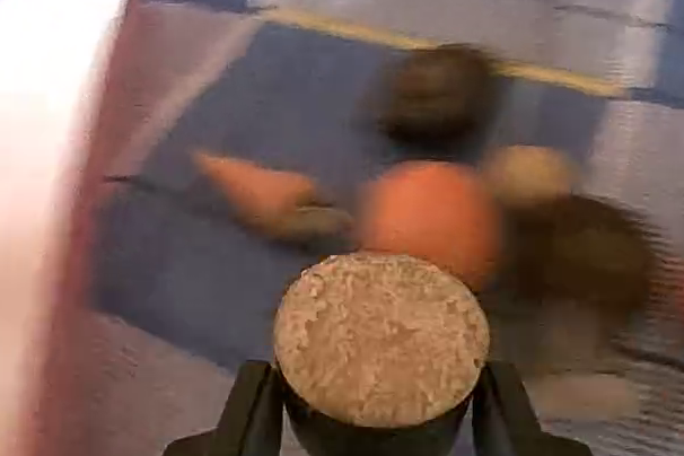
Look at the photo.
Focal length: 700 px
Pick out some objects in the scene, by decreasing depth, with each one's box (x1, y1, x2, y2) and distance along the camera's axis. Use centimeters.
dark brown round object: [376, 44, 498, 144]; 23.2 cm
small brown object: [193, 150, 349, 243]; 21.8 cm
small brown object: [483, 146, 577, 211]; 21.0 cm
small brown object: [358, 161, 501, 289]; 18.8 cm
dark brown round object: [511, 195, 659, 326]; 18.8 cm

